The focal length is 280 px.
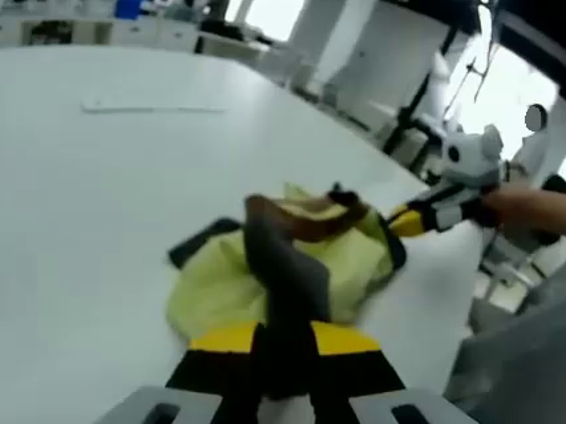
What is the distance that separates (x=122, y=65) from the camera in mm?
577

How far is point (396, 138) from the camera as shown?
99.5 cm

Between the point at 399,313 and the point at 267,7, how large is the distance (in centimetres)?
576.2

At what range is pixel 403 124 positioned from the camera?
3.122ft

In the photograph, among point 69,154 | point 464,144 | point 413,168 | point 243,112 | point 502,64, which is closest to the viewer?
point 69,154

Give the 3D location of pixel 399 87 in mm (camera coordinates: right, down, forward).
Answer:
(1928, -2051, 4062)

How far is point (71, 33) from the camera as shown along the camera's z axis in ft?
9.160

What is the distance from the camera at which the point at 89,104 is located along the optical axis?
0.364 metres

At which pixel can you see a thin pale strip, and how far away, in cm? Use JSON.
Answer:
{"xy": [152, 108], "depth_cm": 43.3}

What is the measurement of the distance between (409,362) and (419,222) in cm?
16.7

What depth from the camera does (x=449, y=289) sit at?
1.154 feet

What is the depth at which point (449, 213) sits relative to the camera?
0.306 m

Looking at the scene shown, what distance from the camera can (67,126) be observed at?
295 millimetres

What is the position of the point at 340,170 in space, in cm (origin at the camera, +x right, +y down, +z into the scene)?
(11.2, -7.9, 53.4)

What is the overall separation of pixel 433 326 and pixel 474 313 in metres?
1.035

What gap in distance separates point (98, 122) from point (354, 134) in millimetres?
701

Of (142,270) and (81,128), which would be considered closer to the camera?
(142,270)

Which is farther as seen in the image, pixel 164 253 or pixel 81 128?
pixel 81 128
